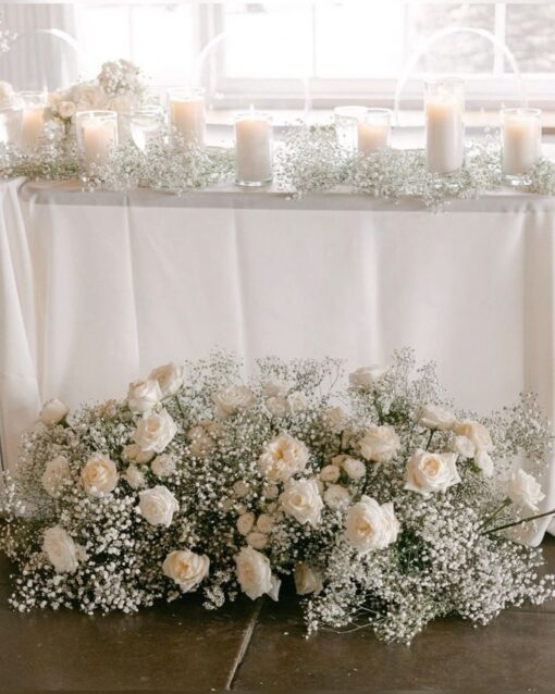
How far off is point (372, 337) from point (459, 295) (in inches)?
8.5

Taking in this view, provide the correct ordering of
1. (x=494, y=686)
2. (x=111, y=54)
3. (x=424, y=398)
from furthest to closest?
(x=111, y=54) > (x=424, y=398) > (x=494, y=686)

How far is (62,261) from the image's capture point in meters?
2.59

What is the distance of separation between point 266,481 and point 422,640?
0.44 meters

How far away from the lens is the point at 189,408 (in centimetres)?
257

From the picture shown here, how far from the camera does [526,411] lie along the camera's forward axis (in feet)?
7.84

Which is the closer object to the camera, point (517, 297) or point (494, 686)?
point (494, 686)

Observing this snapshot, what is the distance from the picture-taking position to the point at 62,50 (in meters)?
5.26

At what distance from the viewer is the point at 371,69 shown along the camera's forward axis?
219 inches

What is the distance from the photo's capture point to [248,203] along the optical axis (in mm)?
2508

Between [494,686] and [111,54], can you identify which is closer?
[494,686]

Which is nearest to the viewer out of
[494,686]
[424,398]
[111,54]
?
[494,686]

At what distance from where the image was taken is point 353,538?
216cm

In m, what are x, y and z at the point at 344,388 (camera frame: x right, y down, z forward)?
(0.15, 0.10, 2.62)

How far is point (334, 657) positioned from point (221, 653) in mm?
218

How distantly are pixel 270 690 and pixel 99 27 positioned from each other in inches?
166

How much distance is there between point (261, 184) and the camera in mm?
2559

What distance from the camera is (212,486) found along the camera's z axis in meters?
2.40

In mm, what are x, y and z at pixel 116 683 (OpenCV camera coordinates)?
(-296, 620, 2113)

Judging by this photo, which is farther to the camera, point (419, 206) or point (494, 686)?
point (419, 206)

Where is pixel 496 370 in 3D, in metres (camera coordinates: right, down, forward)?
(0.49, 0.05, 2.54)

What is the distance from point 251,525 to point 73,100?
112cm

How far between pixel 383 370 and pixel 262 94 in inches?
135
